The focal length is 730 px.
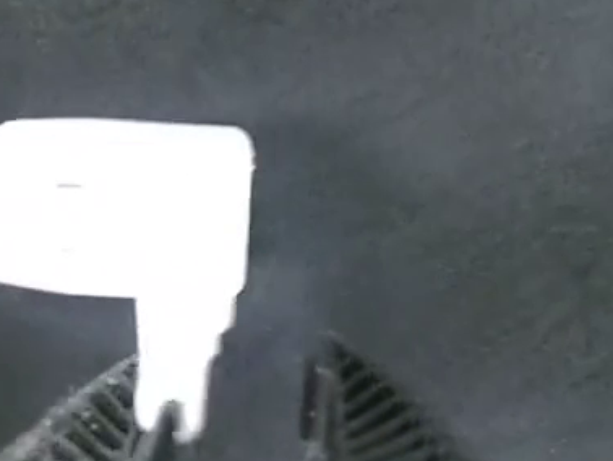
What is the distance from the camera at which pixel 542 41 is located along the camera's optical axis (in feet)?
0.45

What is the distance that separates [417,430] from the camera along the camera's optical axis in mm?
107

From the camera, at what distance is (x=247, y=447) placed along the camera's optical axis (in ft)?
0.56

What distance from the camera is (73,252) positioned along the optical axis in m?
0.13

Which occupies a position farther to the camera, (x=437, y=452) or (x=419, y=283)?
(x=419, y=283)

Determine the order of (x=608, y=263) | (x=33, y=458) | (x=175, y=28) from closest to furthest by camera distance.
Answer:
(x=33, y=458) → (x=175, y=28) → (x=608, y=263)

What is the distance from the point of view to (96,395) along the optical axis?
0.374 ft

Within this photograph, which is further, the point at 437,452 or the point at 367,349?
the point at 367,349

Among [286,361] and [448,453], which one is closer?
[448,453]

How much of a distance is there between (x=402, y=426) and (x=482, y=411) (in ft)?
0.21

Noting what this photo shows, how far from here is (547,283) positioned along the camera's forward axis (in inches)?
6.12

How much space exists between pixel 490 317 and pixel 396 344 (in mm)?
20

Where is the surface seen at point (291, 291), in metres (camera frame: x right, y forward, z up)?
(-0.003, 0.155, -0.013)

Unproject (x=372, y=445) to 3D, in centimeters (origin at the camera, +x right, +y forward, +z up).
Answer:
(0.9, 10.4, -3.0)

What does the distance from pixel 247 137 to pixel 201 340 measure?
39 millimetres

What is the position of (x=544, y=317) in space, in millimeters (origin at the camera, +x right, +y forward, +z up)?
(49, 158, -18)

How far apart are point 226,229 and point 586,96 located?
0.232ft

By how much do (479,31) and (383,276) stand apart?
5.0cm

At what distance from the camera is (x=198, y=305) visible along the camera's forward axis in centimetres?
12.4

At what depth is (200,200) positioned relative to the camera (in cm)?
12.3

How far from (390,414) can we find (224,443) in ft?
0.23

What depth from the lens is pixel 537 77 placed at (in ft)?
0.46

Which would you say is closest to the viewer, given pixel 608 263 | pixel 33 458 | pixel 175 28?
pixel 33 458
